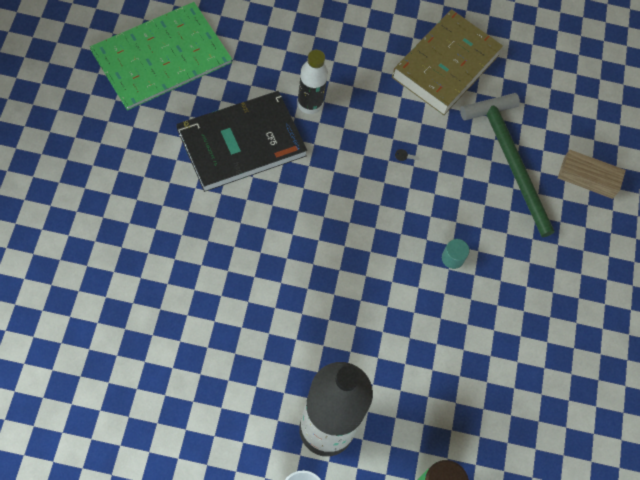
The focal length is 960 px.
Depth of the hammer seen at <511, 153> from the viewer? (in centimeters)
176
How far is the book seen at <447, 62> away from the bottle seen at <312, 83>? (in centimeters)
29
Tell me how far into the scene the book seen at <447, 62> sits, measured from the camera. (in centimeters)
181
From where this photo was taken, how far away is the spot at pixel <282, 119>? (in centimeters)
175
